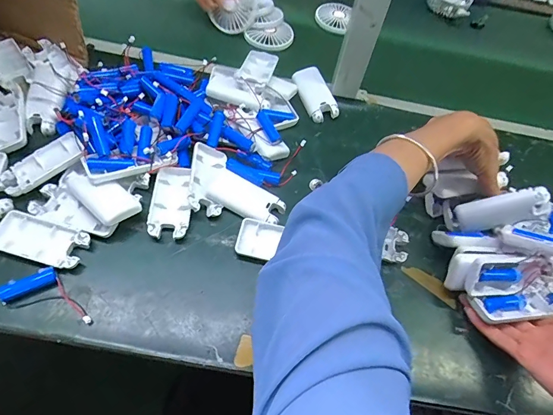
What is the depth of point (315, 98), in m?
0.566
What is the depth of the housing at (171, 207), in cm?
45.1
